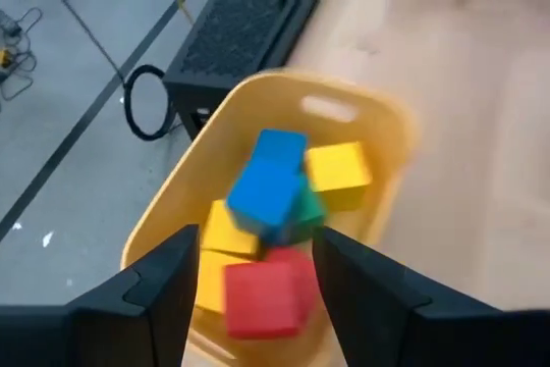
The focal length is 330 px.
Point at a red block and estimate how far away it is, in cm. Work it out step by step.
Position in the image: (263, 309)
Opposite edges: (259, 263), (265, 338)
Apparent span = √((265 - 259)² + (338 - 263)²) = 75 px
Real span ≈ 2.9 cm
Distance = focal length × real span / apparent span = 330 × 2.9 / 75 = 12.8 cm
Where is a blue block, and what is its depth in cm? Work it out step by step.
Position in the image: (281, 144)
Opposite edges: (257, 141), (303, 154)
Apparent span = √((303 - 257)² + (154 - 141)²) = 48 px
Real span ≈ 2.9 cm
Distance = focal length × real span / apparent span = 330 × 2.9 / 48 = 19.9 cm
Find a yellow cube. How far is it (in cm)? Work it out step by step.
Position in the image: (335, 163)
Opposite edges: (334, 145), (345, 210)
Apparent span = √((345 - 334)² + (210 - 145)²) = 66 px
Real span ≈ 3.9 cm
Distance = focal length × real span / apparent span = 330 × 3.9 / 66 = 19.5 cm
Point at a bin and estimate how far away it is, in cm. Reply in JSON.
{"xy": [309, 105], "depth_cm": 20.1}
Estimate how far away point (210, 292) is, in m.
0.164
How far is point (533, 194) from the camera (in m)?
0.188
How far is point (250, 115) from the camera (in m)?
0.204
